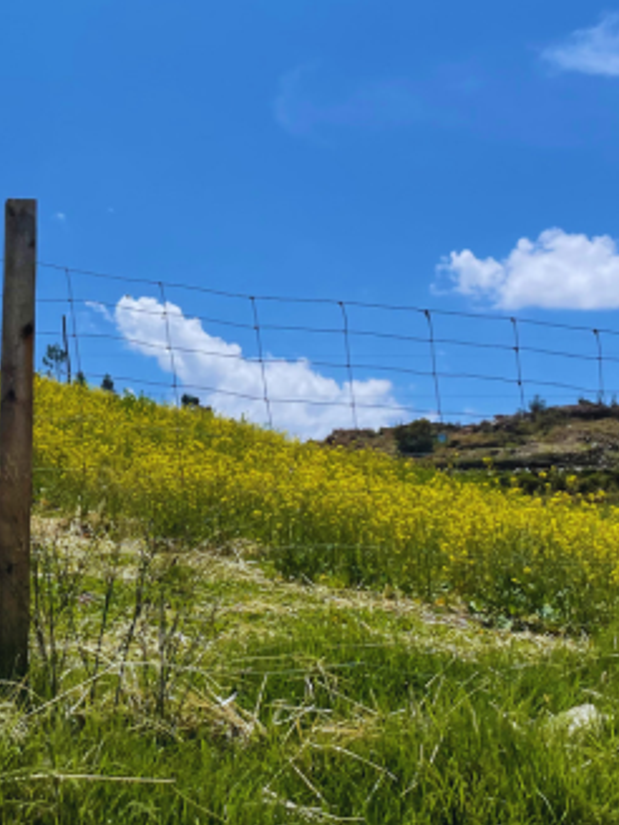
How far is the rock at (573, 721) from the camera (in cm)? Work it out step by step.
Endpoints: (549, 727), (605, 715)
Physical size ≈ 22.9 cm
Size in pixels = √((605 − 549)² + (727 − 715)²) = 57 px
Focal length ≈ 900 px
Depth = focal length × physical size ÷ size in pixels = 900 × 22.9 ÷ 57 = 361.6 cm
